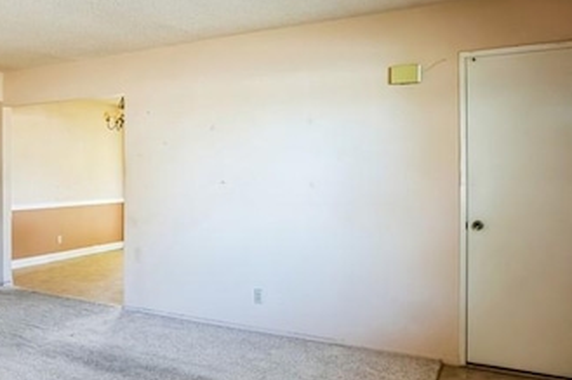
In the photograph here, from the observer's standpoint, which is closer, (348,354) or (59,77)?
(348,354)

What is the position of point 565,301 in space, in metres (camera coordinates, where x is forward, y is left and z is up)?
(3.73, -1.70, -0.67)

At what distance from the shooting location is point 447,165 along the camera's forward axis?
391 cm

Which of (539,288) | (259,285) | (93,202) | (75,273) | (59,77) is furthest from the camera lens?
(93,202)

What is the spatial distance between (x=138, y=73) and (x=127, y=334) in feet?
7.92

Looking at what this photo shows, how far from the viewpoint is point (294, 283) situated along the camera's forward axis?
4.40 meters

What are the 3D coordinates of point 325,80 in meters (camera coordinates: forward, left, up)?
(4.20, -0.30, 0.88)

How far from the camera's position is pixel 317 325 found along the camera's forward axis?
4342 mm

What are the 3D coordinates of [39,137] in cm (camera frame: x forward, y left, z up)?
(680, 343, 71)

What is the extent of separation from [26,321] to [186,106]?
7.80 feet

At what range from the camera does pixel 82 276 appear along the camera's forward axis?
6362mm

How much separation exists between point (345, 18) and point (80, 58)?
2.76m

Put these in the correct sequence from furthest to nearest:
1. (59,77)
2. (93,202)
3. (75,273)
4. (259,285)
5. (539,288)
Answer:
(93,202) > (75,273) > (59,77) > (259,285) > (539,288)

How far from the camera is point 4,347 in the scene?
3754 millimetres

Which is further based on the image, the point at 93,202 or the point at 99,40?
the point at 93,202

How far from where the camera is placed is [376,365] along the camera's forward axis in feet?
12.6

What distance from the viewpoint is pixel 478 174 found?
385 cm

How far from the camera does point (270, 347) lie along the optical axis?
4.12 metres

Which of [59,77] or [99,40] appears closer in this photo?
[99,40]

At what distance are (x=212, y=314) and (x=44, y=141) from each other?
3.90 m

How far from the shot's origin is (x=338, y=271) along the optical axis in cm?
425

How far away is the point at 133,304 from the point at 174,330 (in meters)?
0.82

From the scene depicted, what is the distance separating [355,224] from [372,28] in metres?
1.50
